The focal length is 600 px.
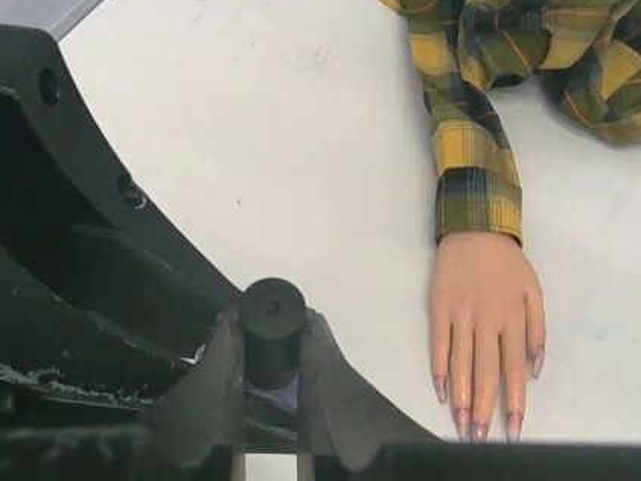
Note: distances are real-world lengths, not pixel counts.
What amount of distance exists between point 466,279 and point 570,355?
0.10 meters

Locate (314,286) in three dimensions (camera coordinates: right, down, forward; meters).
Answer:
(-0.006, 0.039, 0.494)

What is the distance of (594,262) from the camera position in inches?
20.17

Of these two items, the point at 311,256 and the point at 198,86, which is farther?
the point at 198,86

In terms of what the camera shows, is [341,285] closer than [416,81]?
Yes

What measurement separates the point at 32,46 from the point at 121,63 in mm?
563

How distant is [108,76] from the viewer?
619 mm

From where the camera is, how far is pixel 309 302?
1.596 feet

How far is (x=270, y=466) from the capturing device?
41.9cm

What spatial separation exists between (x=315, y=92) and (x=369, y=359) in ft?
0.94

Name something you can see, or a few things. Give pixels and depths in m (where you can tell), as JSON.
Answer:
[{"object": "plaid sleeve", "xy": [474, 181], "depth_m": 0.492}, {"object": "nails", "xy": [480, 431]}]

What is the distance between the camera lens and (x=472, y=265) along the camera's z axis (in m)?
0.47

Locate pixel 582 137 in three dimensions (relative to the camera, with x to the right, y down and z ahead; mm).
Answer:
(248, -97, 582)

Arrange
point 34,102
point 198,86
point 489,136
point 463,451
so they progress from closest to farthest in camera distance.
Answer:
point 463,451, point 34,102, point 489,136, point 198,86

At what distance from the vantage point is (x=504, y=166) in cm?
51.6

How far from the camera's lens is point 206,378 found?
98 mm

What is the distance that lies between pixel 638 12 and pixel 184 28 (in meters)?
0.45

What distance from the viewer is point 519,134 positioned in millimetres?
582
